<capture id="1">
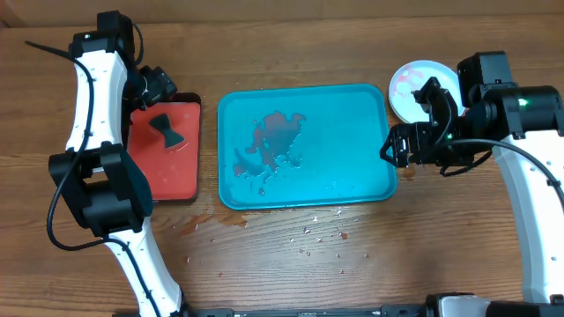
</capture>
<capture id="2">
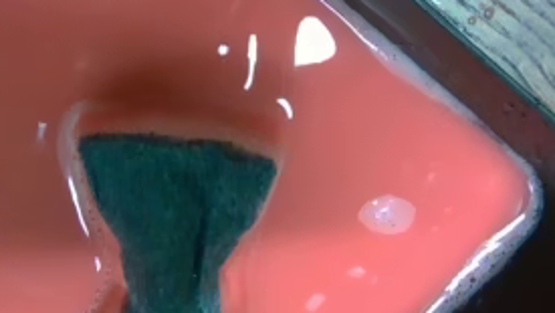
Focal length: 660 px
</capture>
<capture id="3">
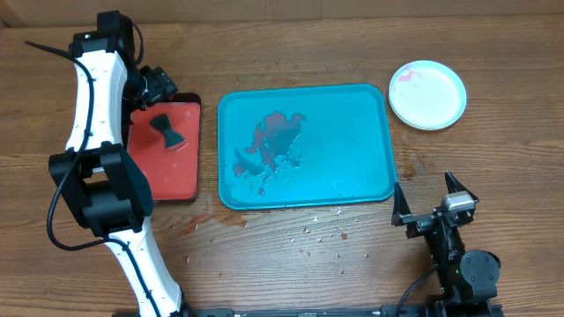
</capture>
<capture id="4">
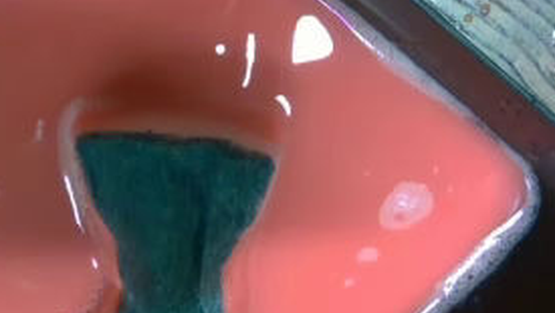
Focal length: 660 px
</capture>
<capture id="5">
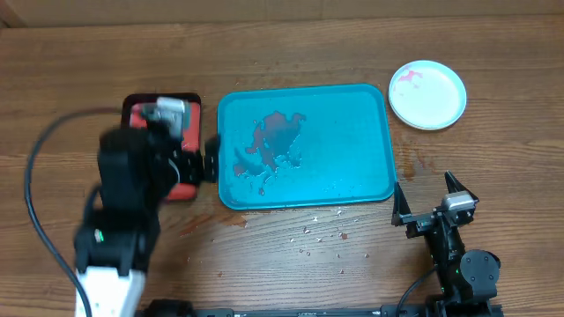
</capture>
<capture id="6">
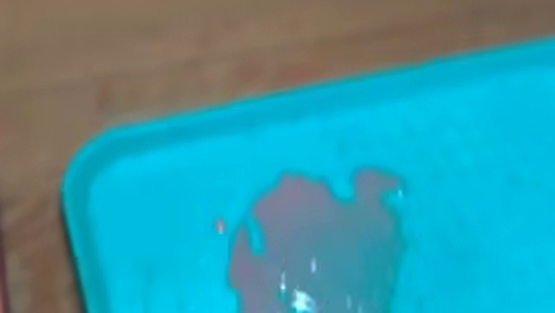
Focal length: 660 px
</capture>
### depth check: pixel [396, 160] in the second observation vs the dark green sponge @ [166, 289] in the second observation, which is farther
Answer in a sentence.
Comparing how far pixel [396, 160] in the second observation and the dark green sponge @ [166, 289] in the second observation are from the camera, the farther is pixel [396, 160] in the second observation.

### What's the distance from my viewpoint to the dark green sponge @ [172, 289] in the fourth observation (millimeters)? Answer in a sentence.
The z-distance from the camera to the dark green sponge @ [172, 289] in the fourth observation is 162 mm.

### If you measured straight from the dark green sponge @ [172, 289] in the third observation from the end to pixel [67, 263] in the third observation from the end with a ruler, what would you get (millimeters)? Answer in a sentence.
A straight line from the dark green sponge @ [172, 289] in the third observation from the end to pixel [67, 263] in the third observation from the end would be 41 mm long.

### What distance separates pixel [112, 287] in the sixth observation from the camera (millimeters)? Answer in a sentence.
The estimated depth of pixel [112, 287] in the sixth observation from the camera is 364 mm.

